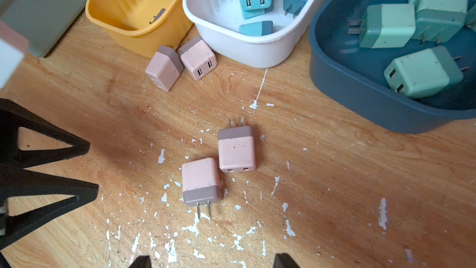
the way the dark blue plastic tray at <376, 102> has to move sideways to be horizontally centred in the shot: left.
In this picture, the dark blue plastic tray at <376, 102> is positioned, with respect to the pink plug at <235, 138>, to the right.
